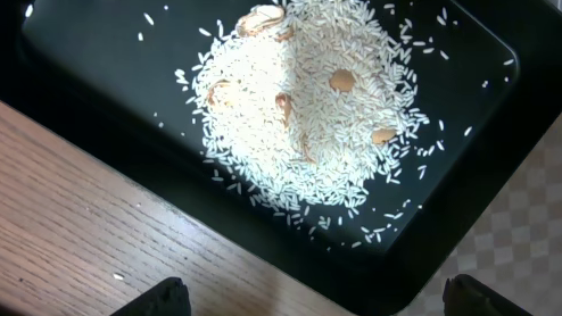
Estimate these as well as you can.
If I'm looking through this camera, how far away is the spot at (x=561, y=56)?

About 18.2 cm.

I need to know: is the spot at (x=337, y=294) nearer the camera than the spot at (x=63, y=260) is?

Yep.

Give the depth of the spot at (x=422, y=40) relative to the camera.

Depth: 20.8 cm.

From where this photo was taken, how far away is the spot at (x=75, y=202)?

23.4 cm.

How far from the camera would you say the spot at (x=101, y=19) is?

Close to 21.1 cm.

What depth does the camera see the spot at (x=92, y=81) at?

21.8 cm, roughly.

